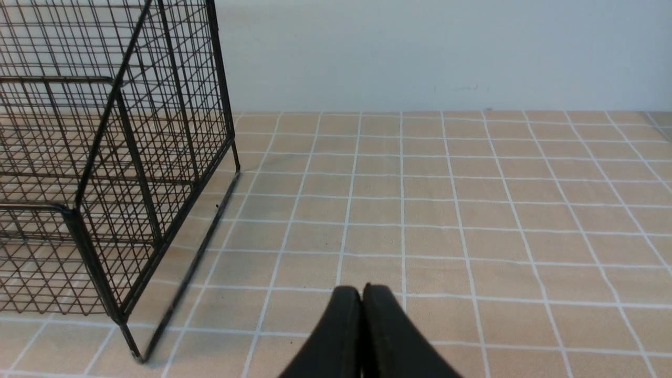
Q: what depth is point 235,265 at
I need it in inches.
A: 17.5 inches
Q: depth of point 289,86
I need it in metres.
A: 0.702 metres
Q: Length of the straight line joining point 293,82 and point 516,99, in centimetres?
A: 32.7 centimetres
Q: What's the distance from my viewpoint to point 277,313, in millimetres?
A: 393 millimetres
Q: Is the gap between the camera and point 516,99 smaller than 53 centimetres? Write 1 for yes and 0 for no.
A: 0
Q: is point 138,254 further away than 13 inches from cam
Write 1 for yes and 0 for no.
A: 1
